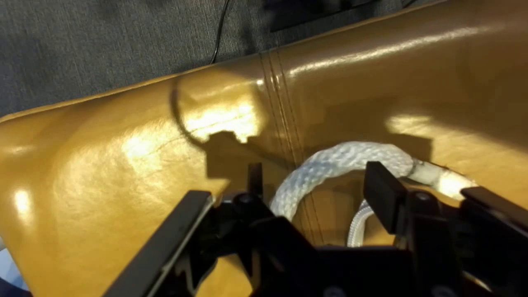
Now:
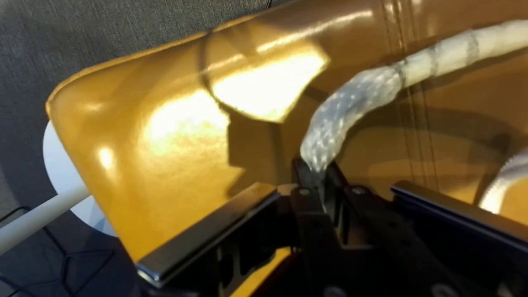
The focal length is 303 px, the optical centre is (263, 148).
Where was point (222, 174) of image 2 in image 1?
[135, 214]
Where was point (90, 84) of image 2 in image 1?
[10, 129]
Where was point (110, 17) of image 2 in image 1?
[54, 58]
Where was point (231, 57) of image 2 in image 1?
[145, 111]
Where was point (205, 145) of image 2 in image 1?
[118, 187]
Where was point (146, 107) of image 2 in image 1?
[64, 151]
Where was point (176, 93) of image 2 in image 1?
[94, 139]
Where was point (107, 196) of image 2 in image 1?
[16, 237]
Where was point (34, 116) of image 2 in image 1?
out of view
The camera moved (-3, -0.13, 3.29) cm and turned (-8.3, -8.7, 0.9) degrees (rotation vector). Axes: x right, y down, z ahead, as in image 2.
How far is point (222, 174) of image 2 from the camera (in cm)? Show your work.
Match in image 1: (135, 214)
Lens distortion: small
With the camera's turn undone = (135, 214) rotated by (8.3, 8.7, -0.9) degrees = (189, 168)
Shift in x = 189 - 222 = -33 px
Pixels from centre = 189 - 263 = -74 px
Depth = (focal length · move right - pixels from centre · move ahead) / shift = (303 · (-3) - (-74) · 3.29) / (-33) = (-909 - (-243.46)) / (-33) = -665.54 / (-33) = 20.2 cm
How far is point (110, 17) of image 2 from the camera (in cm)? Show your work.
Match in image 1: (54, 58)
Lens distortion: small
With the camera's turn undone = (54, 58) rotated by (8.3, 8.7, -0.9) degrees = (106, 21)
Shift in x = 106 - 110 = -4 px, too small to triangulate
Depth ≈ 95.1 cm
